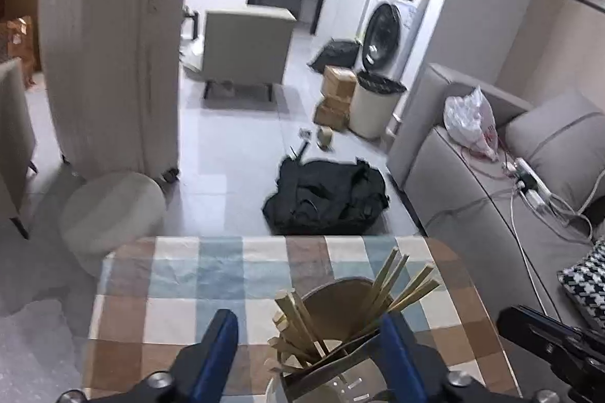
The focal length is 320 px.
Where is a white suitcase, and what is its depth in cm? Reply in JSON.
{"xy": [112, 64], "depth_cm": 55.4}
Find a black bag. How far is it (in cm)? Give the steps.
Pixel: (324, 198)
Edge pixels: (275, 182), (379, 218)
Size in pixels = √((379 - 275)² + (218 - 182)²) = 110 px
Physical size ≈ 35.2 cm
Distance from the camera = focal length × physical size / size in pixels = 320 × 35.2 / 110 = 102.4 cm
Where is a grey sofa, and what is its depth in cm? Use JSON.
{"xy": [490, 208], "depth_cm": 72.5}
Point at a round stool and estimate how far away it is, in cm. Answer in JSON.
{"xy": [112, 214], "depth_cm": 64.0}
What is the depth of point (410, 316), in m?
0.431
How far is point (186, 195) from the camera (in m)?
0.990
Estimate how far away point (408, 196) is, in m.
1.140
